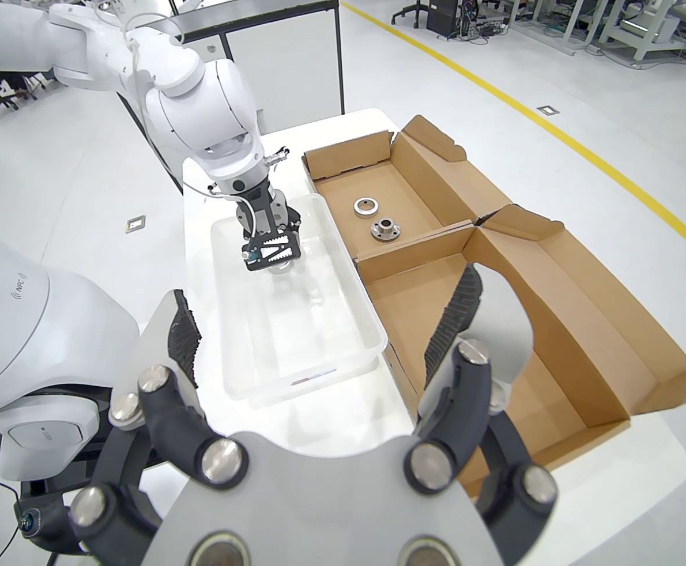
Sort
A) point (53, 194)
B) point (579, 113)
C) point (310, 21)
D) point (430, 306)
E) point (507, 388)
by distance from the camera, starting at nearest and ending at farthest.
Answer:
point (507, 388) → point (430, 306) → point (310, 21) → point (53, 194) → point (579, 113)

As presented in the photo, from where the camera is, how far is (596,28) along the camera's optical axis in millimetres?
2495

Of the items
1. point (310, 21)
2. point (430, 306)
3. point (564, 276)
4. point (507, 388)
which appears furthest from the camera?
point (310, 21)

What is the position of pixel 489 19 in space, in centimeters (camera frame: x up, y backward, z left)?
(307.5, -299.3, -171.2)

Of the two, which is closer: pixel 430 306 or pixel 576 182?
pixel 430 306

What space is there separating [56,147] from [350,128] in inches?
115.82

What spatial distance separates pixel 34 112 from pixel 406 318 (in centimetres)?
470.0

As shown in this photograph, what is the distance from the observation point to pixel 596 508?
30.6cm

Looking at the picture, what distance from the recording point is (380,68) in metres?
2.539

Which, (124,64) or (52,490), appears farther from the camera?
(52,490)

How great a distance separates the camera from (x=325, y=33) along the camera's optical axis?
2.799 ft

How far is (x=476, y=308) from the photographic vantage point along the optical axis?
0.084m

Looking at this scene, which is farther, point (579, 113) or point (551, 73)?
point (551, 73)

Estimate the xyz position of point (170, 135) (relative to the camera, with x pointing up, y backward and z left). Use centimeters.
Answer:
(16.1, -28.6, 19.0)

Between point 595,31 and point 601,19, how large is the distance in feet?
0.786

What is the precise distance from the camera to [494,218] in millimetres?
462

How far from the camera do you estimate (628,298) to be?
469 mm

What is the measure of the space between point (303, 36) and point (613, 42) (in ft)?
12.553

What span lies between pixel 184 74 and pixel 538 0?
4.730 m

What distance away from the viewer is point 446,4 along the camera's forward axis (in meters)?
2.675

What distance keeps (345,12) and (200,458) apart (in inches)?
207.37

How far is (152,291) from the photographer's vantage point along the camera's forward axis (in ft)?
4.125

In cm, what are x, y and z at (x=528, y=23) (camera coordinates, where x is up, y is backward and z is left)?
(299.6, -294.3, -215.7)
